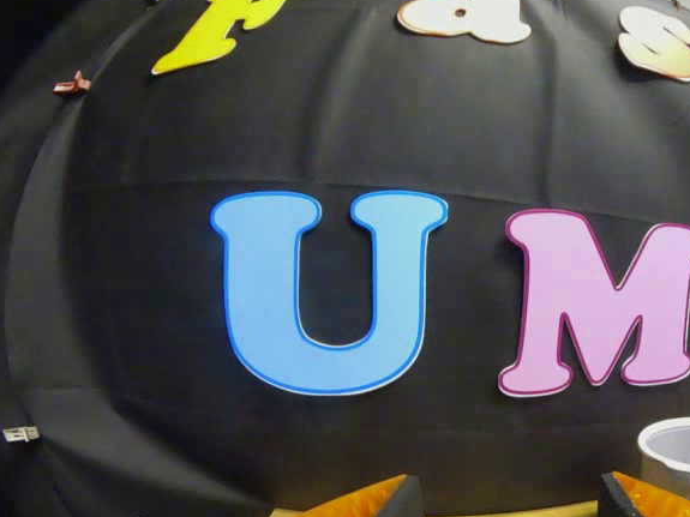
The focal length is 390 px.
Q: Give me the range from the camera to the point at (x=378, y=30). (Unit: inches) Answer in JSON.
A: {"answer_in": 22.5}
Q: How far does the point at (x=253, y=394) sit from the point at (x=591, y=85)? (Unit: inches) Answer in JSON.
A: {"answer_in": 31.5}
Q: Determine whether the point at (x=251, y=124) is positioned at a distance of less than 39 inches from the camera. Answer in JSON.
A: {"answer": true}
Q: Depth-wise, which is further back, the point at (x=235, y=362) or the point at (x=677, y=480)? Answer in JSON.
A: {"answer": "point at (x=235, y=362)"}
